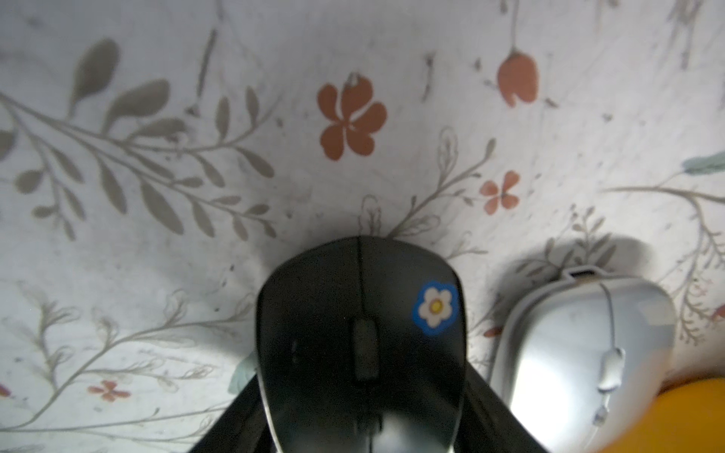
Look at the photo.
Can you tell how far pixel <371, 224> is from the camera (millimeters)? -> Around 70 millimeters.
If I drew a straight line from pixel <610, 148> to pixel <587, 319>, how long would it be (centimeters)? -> approx 5 centimeters
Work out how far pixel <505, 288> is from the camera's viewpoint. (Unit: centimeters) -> Looks like 9 centimeters.
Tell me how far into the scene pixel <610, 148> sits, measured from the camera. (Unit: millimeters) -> Around 67 millimeters.
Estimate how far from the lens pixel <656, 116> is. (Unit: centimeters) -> 6 centimeters from the camera.
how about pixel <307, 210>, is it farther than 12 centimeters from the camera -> no
